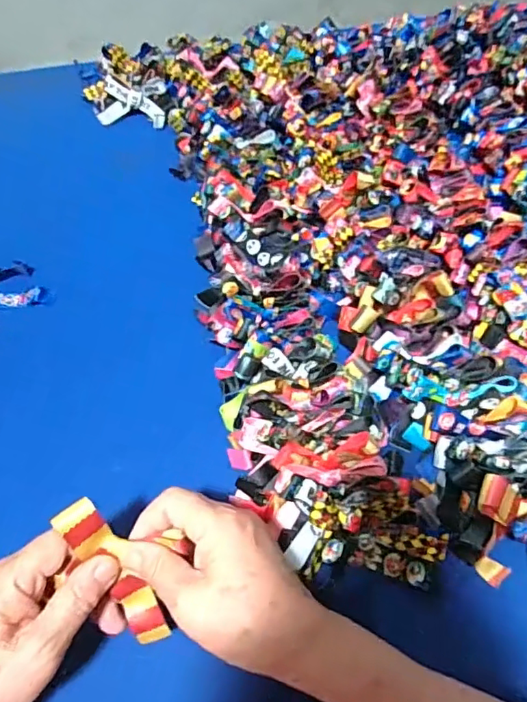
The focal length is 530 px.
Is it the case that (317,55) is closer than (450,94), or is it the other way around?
(450,94)

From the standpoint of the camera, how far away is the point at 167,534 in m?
0.349

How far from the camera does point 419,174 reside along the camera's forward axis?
588 millimetres

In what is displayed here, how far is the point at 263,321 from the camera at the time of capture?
505 mm

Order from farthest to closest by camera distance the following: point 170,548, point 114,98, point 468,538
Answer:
point 114,98 → point 468,538 → point 170,548

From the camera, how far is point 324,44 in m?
0.760

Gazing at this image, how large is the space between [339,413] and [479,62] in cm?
58.2

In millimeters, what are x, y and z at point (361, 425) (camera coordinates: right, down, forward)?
(79, 59, 423)

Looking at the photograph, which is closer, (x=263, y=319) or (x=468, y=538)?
(x=468, y=538)

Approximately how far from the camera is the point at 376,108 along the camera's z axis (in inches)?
25.63

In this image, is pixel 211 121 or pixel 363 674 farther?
pixel 211 121

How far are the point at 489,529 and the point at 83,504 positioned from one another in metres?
0.296

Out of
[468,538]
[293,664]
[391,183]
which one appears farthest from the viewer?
[391,183]

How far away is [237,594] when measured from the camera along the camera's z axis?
0.298 metres

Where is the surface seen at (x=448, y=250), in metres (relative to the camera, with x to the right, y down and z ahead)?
(0.190, -0.103, 0.543)

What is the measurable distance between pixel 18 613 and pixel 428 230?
48.3cm

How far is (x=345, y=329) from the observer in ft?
1.661

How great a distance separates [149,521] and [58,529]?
57 mm

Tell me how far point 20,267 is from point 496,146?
55.9 cm

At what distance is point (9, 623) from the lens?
0.976 ft

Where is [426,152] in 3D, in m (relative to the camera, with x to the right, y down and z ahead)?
(0.199, -0.243, 0.644)

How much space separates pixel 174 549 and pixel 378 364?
9.06 inches

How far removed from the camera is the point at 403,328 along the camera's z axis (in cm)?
49.8
